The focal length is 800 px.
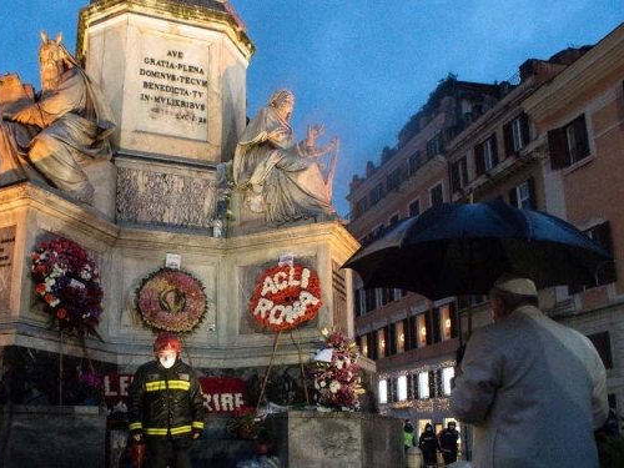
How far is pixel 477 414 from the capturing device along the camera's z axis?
3.97 m

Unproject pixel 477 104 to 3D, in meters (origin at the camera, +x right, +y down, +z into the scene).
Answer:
(8.65, -6.82, 42.86)

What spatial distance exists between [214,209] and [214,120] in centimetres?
167

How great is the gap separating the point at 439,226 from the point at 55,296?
5.53 meters

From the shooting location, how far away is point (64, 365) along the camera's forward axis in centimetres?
940

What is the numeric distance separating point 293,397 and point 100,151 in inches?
174

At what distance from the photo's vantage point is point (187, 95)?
497 inches

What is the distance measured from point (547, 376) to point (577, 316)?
25762mm

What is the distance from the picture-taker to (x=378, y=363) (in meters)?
47.2

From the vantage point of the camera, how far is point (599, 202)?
90.6 feet

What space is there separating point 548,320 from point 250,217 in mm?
7953

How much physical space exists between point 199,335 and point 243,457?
8.46ft

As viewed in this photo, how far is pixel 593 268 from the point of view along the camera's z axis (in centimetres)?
607

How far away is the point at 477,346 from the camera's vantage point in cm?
406

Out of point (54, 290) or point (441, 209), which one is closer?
point (441, 209)

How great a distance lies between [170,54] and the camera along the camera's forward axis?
12.7m

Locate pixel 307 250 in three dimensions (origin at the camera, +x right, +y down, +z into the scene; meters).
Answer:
(-0.06, 0.22, 11.07)

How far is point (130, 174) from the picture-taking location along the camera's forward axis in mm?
11589

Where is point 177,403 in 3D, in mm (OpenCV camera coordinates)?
(-1198, 1517, 7100)

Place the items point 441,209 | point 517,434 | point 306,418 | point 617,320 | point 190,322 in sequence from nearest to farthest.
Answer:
point 517,434, point 441,209, point 306,418, point 190,322, point 617,320

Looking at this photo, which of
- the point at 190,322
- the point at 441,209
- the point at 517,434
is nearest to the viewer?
the point at 517,434

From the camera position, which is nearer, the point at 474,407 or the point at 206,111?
the point at 474,407

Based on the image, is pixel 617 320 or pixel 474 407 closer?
pixel 474 407
